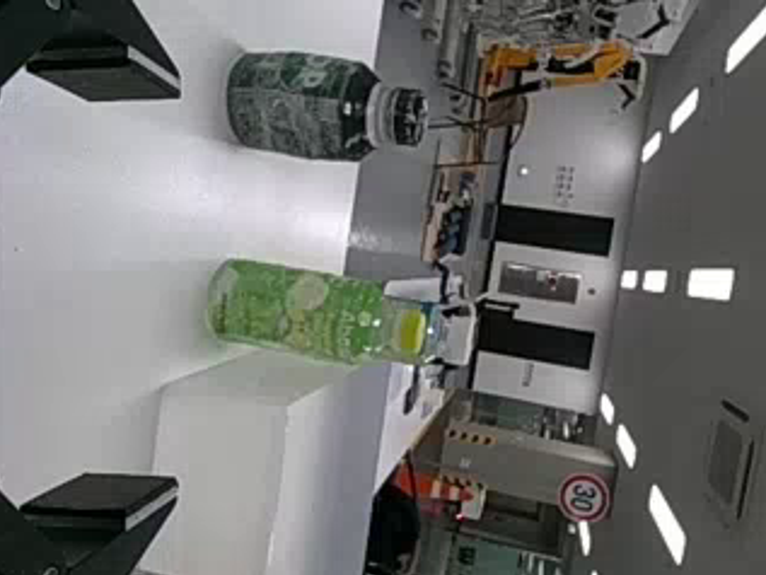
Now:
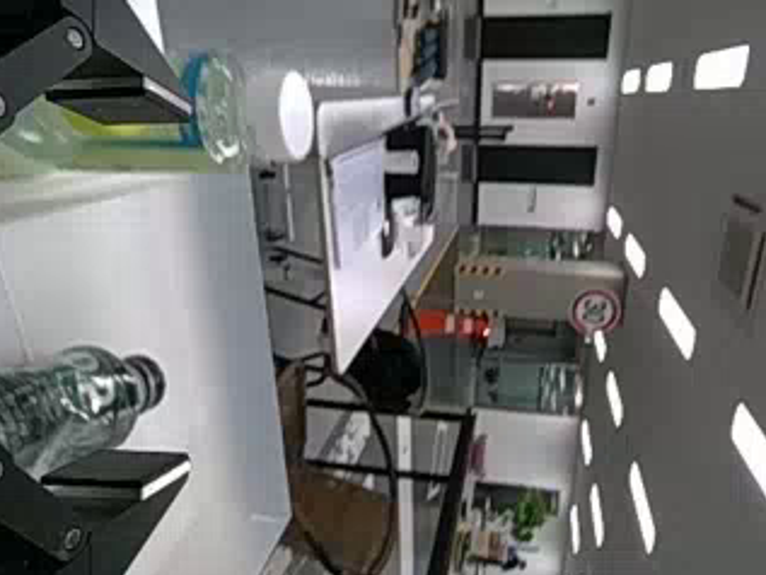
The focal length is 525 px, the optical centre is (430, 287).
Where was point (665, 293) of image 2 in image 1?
[655, 490]
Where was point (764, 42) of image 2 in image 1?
[749, 267]
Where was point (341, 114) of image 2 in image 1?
[399, 290]
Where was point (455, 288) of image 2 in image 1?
[442, 452]
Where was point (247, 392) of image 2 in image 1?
[351, 510]
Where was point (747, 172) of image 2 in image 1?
[736, 380]
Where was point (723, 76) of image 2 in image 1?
[713, 289]
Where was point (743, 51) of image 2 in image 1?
[729, 272]
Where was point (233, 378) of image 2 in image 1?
[344, 496]
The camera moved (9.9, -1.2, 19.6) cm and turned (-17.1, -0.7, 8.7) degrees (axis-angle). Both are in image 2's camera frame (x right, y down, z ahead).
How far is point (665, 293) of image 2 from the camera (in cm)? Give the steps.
Same point in image 1: (655, 490)
Lens distortion: small
Corrected for the turn = (655, 490) rotated by (17.1, 0.7, -8.7) degrees = (665, 291)
Shift in y = 291 - 293 = -2 px, too small to triangulate
Estimated depth ≈ 576.1 cm
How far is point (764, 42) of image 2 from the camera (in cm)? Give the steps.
Same point in image 1: (749, 267)
Lens distortion: small
Corrected for the turn = (749, 267) rotated by (17.1, 0.7, -8.7) degrees = (762, 49)
Shift in y = 49 - 42 = 7 px, too small to triangulate
Estimated depth ≈ 384.0 cm
